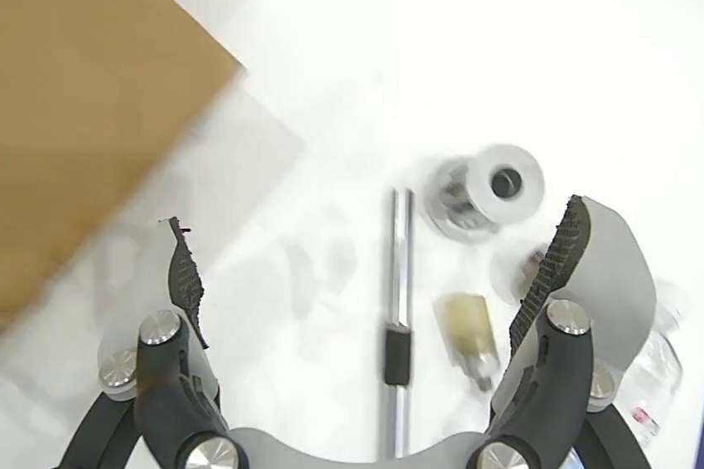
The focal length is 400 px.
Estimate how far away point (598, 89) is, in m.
0.312
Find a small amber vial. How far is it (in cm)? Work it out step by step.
Pixel: (465, 325)
Edges: (457, 293), (480, 389)
Span in the image = √((480 − 457)² + (389 − 293)²) = 99 px
True span ≈ 6.5 cm
Depth = focal length × true span / span in the image = 400 × 6.5 / 99 = 26.3 cm
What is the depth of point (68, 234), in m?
0.242
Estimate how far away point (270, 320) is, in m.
0.255
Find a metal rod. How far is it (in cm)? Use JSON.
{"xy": [399, 269], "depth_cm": 26.7}
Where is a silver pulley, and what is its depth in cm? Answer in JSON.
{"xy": [488, 189], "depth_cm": 22.0}
